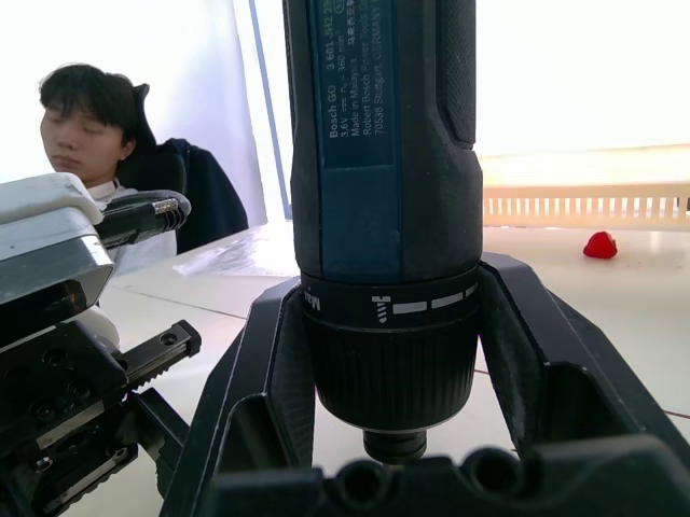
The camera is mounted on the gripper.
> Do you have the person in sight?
Yes
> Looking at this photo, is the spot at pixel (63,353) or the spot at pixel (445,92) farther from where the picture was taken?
The spot at pixel (63,353)
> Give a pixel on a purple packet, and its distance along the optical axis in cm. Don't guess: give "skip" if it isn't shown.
skip
